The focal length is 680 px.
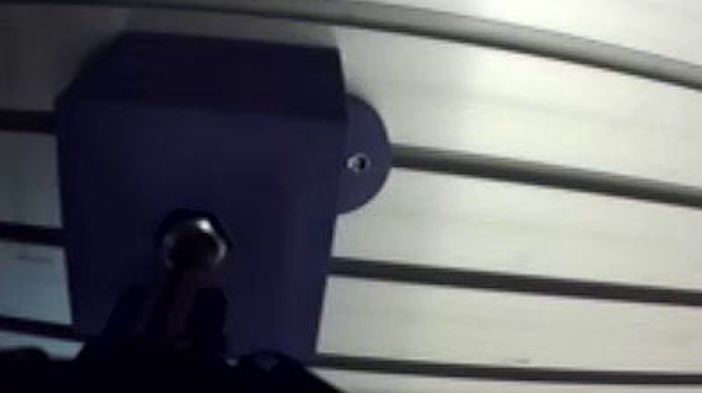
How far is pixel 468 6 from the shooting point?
0.22 metres

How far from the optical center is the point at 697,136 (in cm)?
24.8

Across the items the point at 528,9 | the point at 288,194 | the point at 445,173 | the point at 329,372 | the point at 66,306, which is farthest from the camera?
the point at 329,372

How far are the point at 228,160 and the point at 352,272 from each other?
0.12 metres

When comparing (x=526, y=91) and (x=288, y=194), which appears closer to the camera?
(x=288, y=194)

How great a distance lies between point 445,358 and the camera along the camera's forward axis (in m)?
0.29

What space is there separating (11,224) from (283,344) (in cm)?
14.1

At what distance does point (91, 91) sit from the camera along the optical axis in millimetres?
165

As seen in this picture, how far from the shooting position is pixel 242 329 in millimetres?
191

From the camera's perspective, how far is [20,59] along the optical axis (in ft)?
0.73

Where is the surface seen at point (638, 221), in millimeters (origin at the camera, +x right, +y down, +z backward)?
(120, 9, -265)

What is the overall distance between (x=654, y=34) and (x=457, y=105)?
0.263 ft

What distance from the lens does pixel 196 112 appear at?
0.16 m

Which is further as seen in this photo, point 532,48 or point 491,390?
point 491,390

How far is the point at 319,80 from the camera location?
0.19 meters

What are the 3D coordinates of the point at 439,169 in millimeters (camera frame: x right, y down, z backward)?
(33, -10, -254)

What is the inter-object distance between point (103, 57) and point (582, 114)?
16.8 centimetres

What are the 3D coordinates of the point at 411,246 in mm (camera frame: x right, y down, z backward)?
(24, 19, -265)

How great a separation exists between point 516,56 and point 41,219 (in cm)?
19.1

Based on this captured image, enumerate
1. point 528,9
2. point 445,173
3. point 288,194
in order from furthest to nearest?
1. point 445,173
2. point 528,9
3. point 288,194

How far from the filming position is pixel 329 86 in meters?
0.19

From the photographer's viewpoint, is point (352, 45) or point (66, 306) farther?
point (66, 306)

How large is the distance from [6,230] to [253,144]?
15.2 cm
